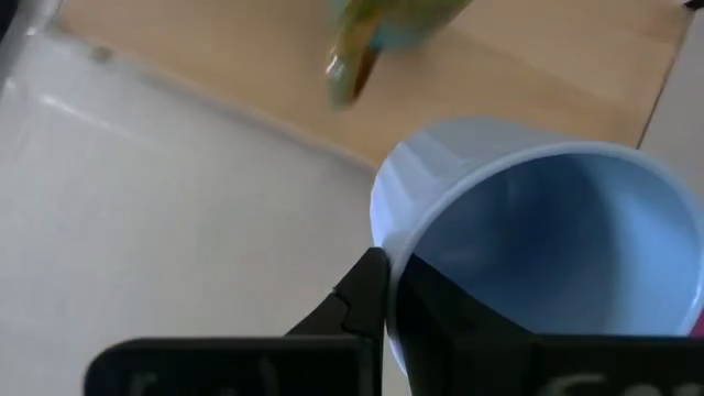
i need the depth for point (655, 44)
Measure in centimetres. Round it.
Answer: Point (655, 44) sits 32 centimetres from the camera.
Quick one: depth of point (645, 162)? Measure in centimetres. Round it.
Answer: The camera sees point (645, 162) at a depth of 10 centimetres.
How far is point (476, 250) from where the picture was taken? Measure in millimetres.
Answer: Seen from the camera, point (476, 250) lies at a depth of 162 millimetres.
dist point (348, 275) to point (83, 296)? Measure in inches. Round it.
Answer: As the crow flies, point (348, 275) to point (83, 296) is 12 inches.
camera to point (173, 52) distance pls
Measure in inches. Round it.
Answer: Point (173, 52) is at a depth of 10 inches.
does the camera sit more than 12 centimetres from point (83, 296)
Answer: Yes.
